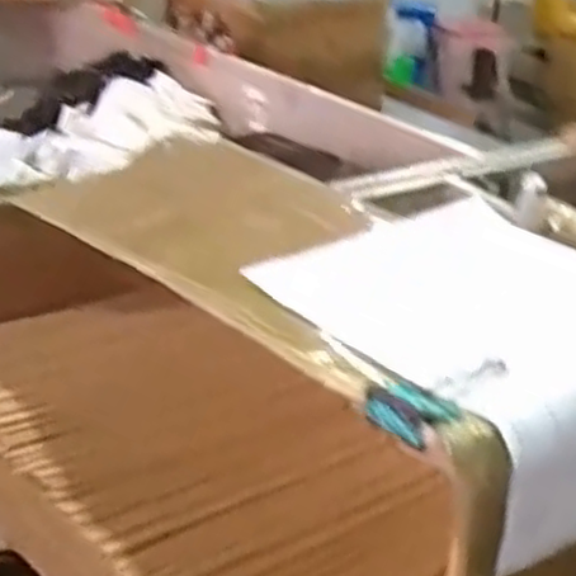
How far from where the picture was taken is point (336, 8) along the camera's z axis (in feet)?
5.75

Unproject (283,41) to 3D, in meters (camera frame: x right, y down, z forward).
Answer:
(-0.002, -0.473, 1.731)

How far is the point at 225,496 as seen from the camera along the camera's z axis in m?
0.63

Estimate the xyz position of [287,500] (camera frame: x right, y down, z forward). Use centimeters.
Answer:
(0.1, 15.1, 62.5)

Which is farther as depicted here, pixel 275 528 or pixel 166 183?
pixel 166 183

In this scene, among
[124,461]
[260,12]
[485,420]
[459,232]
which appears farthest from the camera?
[260,12]

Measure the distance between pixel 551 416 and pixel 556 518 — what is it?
0.188ft

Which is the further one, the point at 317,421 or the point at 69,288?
the point at 69,288

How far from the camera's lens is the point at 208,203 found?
0.64m

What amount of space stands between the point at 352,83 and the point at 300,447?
1.30 meters

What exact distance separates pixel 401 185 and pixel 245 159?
373mm

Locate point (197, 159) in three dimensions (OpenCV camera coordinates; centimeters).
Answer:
(-6.5, -9.6, 67.9)

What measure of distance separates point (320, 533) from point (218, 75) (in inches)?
42.30

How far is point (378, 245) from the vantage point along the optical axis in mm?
578

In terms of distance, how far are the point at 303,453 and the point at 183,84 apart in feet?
3.31

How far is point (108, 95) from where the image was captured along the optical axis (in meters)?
1.55

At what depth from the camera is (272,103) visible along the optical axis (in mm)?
1320

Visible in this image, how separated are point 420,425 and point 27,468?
351 millimetres

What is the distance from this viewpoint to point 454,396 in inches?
16.44

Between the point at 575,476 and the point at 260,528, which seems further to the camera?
the point at 260,528

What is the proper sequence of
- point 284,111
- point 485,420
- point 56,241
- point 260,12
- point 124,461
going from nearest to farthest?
point 485,420
point 124,461
point 56,241
point 284,111
point 260,12

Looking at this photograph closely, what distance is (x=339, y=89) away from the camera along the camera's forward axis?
1.88 m

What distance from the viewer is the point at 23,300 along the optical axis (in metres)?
0.80
